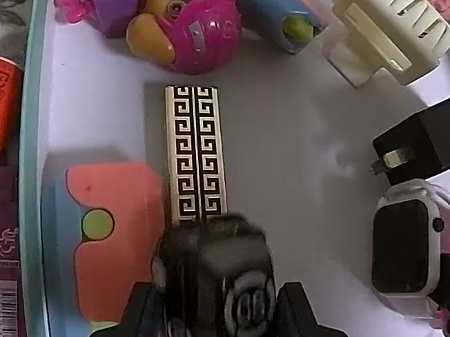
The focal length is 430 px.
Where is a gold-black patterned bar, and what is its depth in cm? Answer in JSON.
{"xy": [194, 148], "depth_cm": 15.2}
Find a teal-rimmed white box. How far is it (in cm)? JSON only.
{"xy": [54, 3], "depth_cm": 16.1}
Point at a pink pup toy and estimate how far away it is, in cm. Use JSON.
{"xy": [161, 10], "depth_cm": 14.7}
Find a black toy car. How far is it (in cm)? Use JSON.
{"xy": [220, 320], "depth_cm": 10.4}
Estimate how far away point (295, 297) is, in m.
0.104
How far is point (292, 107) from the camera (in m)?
0.184
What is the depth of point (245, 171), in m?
0.171
